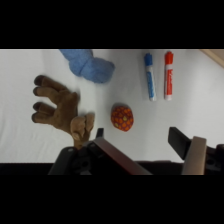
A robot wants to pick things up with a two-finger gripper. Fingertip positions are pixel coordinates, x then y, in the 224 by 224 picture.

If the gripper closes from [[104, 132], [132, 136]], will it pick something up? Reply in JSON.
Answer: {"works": false, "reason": "misses"}

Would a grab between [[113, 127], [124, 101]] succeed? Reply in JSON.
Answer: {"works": true}

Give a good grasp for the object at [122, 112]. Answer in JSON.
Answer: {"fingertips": [[107, 119], [136, 114]]}

